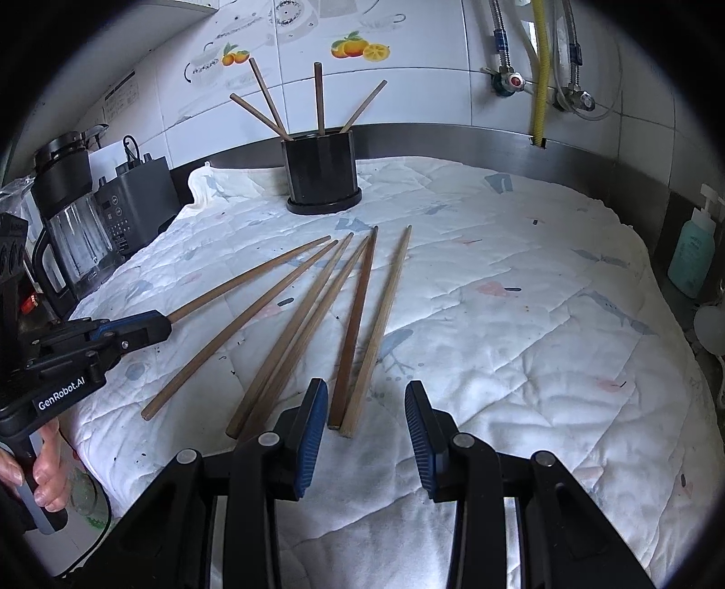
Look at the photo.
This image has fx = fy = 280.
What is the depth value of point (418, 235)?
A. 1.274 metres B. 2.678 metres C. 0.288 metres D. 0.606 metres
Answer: C.
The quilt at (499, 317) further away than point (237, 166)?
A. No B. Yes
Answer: A.
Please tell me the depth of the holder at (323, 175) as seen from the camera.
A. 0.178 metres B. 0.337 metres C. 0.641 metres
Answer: B.
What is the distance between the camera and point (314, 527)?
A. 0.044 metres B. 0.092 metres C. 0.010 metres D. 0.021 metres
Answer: B.
